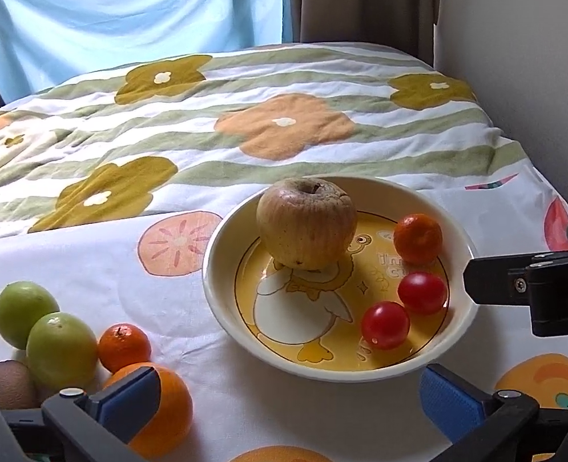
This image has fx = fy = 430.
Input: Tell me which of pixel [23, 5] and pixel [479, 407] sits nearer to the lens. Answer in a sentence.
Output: Pixel [479, 407] is closer.
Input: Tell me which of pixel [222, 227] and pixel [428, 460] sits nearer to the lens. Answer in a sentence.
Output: Pixel [428, 460] is closer.
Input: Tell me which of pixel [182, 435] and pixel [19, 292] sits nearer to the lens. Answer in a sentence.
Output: Pixel [182, 435] is closer.
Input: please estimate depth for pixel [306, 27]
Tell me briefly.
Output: Approximately 137.6cm.
